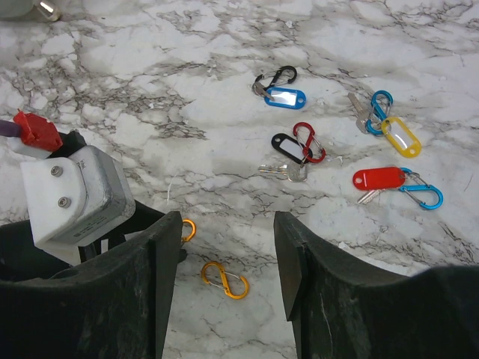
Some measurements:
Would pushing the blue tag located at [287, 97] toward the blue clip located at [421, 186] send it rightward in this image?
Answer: yes
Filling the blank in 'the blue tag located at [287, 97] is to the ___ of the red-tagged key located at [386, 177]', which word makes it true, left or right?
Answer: left
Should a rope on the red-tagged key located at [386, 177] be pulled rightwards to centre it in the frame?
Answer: no
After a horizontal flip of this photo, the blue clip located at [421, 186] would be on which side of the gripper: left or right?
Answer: left
